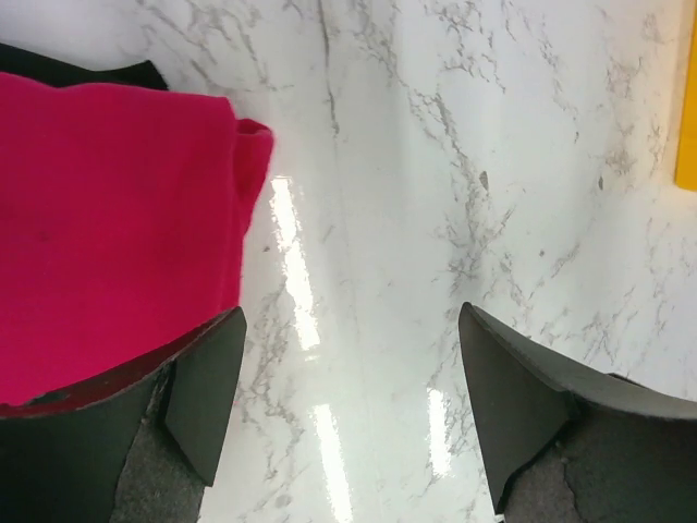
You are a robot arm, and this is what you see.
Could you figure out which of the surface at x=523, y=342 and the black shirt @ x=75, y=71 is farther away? black shirt @ x=75, y=71
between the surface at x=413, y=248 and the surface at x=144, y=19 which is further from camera surface at x=413, y=248
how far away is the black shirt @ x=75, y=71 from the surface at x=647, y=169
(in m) 0.438
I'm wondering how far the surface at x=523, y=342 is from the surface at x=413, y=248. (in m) 0.200
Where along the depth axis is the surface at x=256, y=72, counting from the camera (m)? 0.226
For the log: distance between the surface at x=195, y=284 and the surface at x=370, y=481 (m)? 0.251
